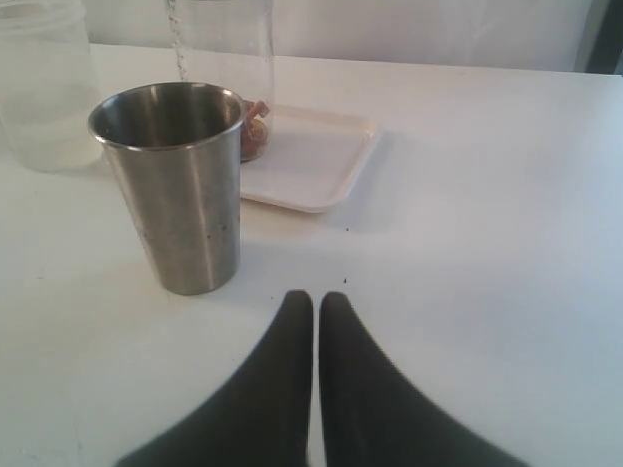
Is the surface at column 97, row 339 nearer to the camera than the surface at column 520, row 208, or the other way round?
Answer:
The surface at column 97, row 339
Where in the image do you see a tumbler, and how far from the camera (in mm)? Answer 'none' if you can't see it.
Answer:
column 177, row 187, 268 mm
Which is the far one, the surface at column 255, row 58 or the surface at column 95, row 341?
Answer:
The surface at column 255, row 58
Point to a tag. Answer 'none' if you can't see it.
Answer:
none
